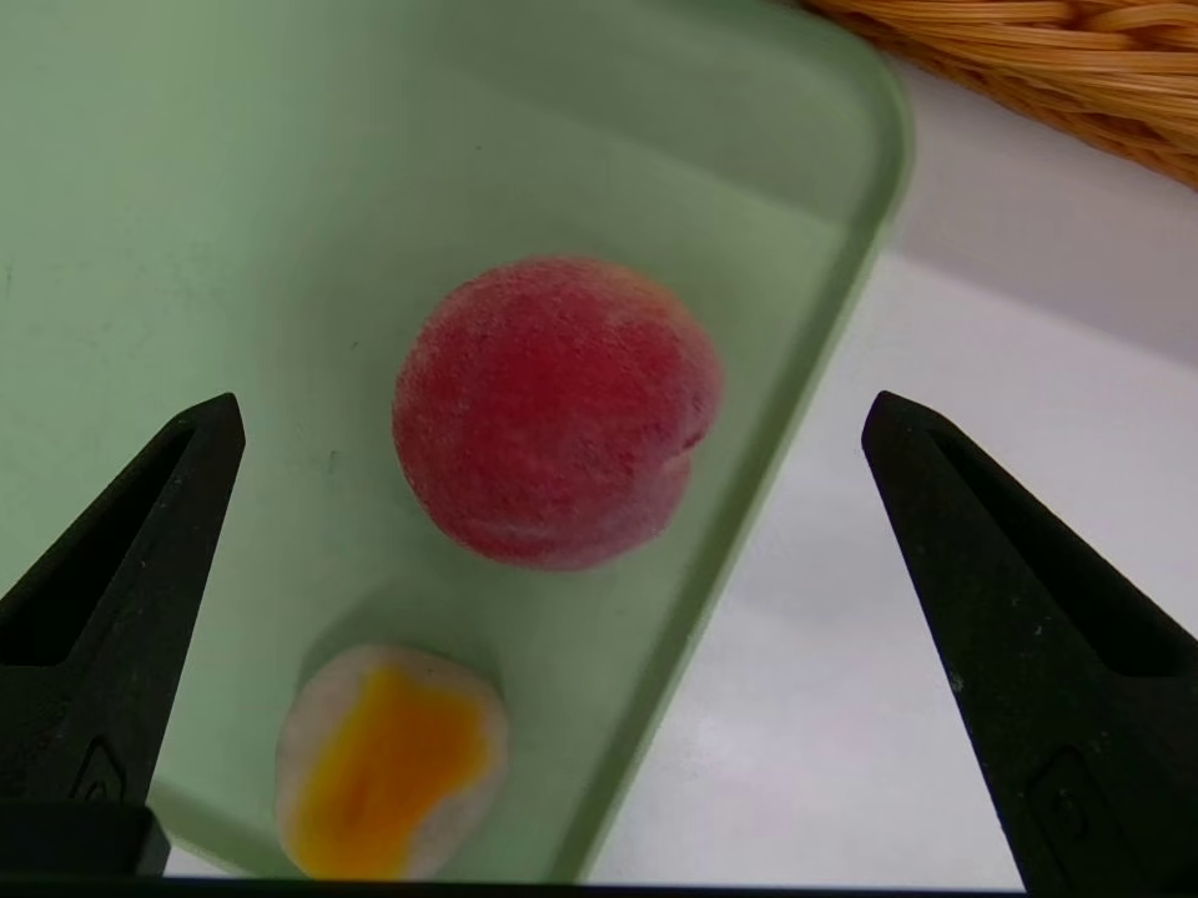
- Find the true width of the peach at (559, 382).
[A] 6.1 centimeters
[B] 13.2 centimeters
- A
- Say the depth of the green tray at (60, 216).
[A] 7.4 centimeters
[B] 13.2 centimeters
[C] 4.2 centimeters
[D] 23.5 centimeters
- D
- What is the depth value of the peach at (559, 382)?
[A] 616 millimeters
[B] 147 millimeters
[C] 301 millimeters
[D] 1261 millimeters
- B
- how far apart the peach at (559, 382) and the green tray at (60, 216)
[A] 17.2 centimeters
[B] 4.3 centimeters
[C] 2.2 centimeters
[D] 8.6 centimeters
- A
